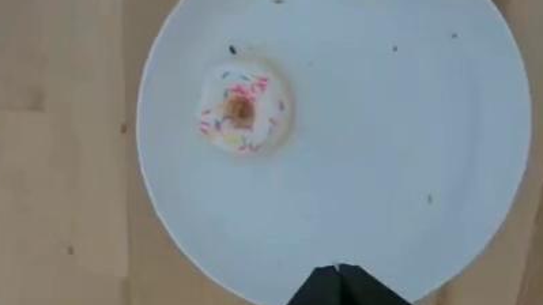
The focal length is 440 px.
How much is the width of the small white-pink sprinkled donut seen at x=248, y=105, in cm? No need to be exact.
About 5 cm
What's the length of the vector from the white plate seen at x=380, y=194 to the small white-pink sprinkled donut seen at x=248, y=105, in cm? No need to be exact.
About 9 cm
